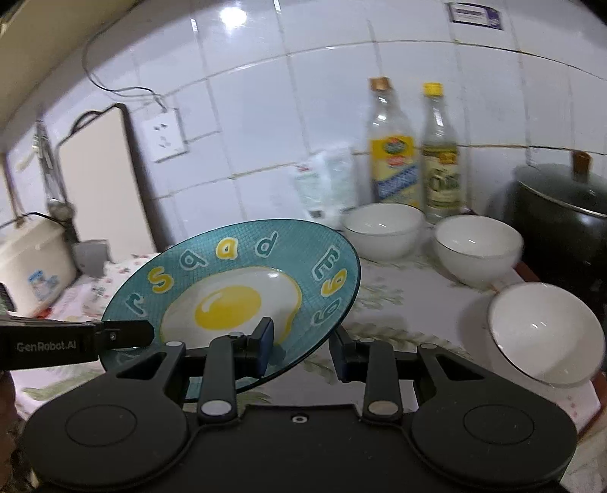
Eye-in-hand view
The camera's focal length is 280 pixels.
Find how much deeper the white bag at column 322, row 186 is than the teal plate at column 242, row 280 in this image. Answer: 24.9 centimeters
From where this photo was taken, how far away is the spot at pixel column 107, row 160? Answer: 48.1 centimeters
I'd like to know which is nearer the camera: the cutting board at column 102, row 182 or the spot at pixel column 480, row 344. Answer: the spot at pixel column 480, row 344
